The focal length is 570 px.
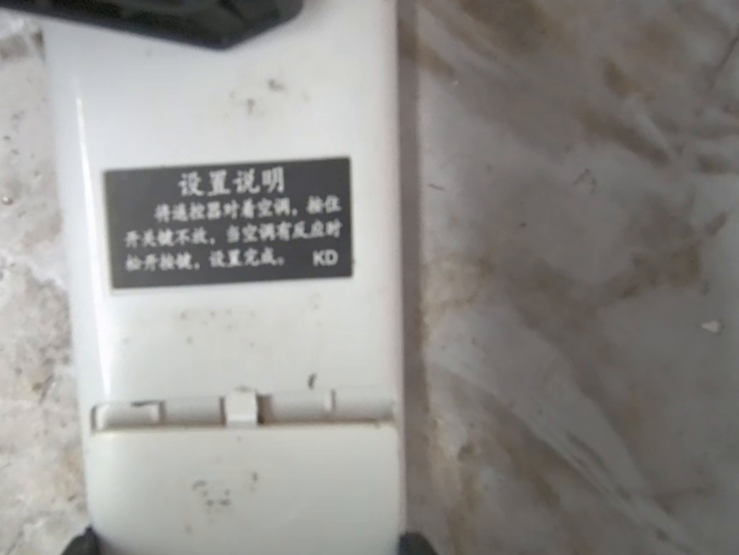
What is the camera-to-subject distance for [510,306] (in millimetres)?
117

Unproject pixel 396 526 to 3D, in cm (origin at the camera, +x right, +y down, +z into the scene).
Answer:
(0.3, 3.6, 9.4)

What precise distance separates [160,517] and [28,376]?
1.44 inches

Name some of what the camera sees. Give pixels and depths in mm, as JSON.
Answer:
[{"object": "black label", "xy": [227, 224], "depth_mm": 83}]

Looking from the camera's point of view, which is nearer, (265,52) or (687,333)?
(265,52)

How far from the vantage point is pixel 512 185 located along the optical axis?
11.4cm

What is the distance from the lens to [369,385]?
3.61 inches

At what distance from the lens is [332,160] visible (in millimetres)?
85

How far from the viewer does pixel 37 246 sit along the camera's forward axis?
9.4cm

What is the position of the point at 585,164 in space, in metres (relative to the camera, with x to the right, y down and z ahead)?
(0.038, -0.020, 0.116)

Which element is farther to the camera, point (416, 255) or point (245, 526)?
point (416, 255)

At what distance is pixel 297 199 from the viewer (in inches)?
3.34

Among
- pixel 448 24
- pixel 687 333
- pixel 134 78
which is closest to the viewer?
pixel 134 78

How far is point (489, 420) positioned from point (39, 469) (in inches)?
3.38

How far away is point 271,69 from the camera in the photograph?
0.265 feet

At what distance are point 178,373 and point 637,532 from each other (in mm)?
98

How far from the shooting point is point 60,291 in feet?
0.314

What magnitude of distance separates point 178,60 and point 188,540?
0.068 metres
